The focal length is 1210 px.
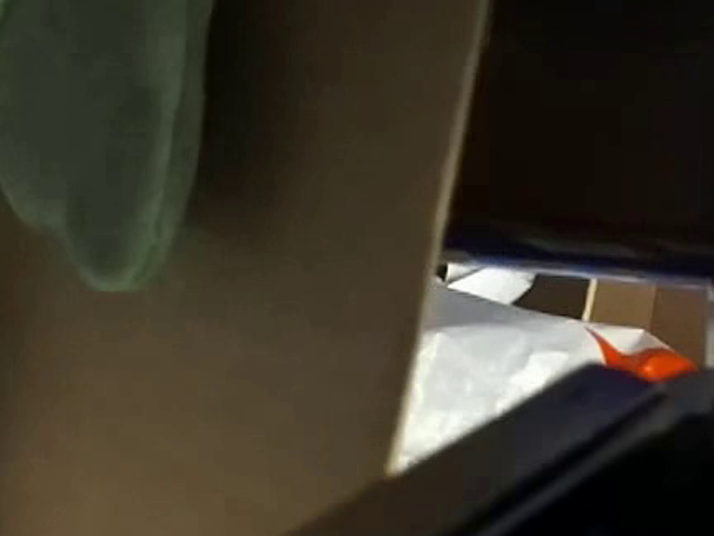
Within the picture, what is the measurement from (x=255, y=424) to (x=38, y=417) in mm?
52

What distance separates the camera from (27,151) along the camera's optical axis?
19.4 centimetres

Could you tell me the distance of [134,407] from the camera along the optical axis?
0.20m

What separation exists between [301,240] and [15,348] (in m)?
0.07

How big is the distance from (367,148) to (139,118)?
1.43 inches

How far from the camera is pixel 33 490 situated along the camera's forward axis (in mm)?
218

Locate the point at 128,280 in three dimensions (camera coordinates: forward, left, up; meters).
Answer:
(0.188, 0.033, -0.002)

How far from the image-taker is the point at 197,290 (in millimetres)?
189

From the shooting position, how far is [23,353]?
219mm

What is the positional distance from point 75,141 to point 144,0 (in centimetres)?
2.5

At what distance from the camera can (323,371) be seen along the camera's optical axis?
0.17 metres

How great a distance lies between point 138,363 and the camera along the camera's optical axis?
0.20 metres

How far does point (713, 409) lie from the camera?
122mm

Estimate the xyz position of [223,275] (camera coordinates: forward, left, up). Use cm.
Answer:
(18.5, 1.9, -0.1)

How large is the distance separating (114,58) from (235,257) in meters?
0.03

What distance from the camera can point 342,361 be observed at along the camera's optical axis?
0.555ft

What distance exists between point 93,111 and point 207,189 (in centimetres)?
1.9

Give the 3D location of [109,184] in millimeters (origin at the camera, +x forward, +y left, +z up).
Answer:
(186, 35, 12)
